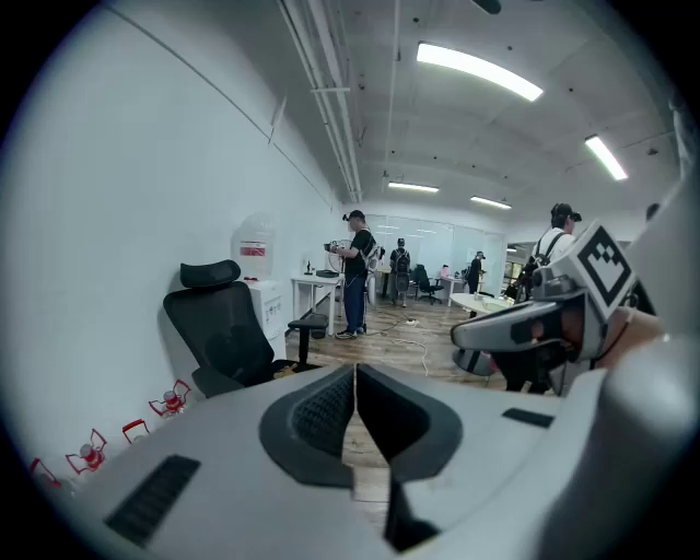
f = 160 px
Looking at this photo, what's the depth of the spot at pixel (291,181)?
From the lens, the spot at pixel (291,181) is about 69.4 inches away.
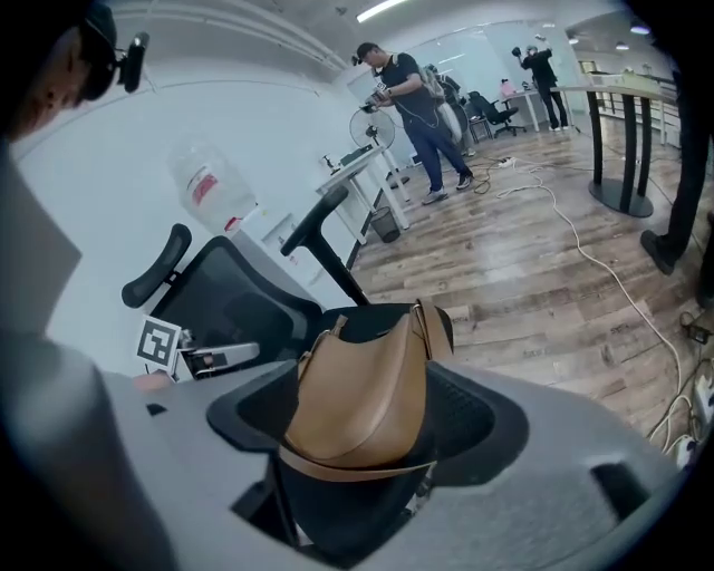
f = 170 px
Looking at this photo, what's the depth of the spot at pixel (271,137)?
From the lens, the spot at pixel (271,137) is about 43.1 inches away.
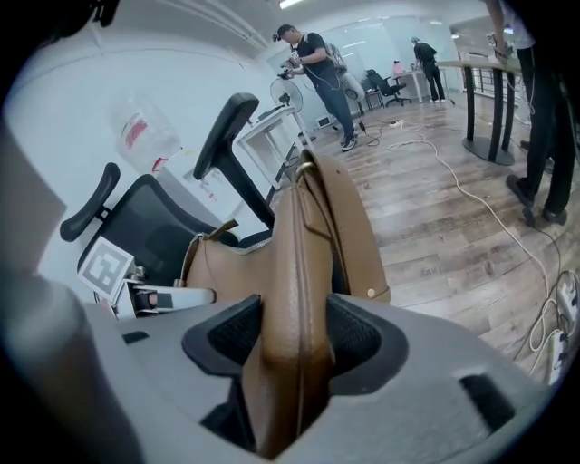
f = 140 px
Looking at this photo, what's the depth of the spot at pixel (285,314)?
From the lens, the spot at pixel (285,314) is about 3.1 inches away.
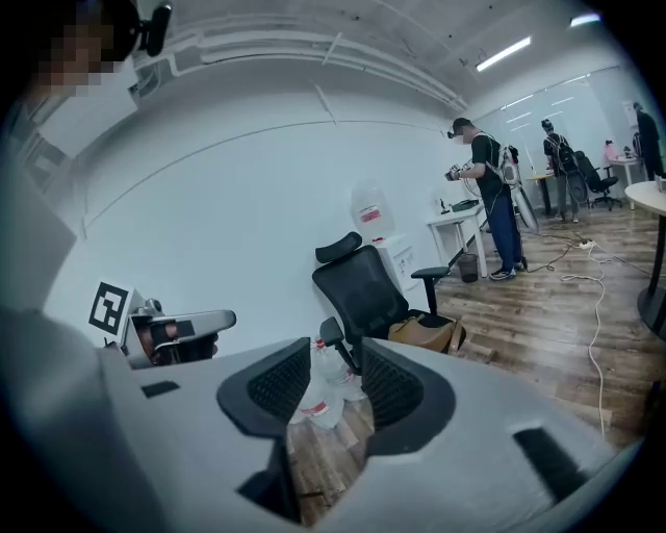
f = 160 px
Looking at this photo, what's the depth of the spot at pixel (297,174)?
From the lens, the spot at pixel (297,174) is about 45.7 inches away.
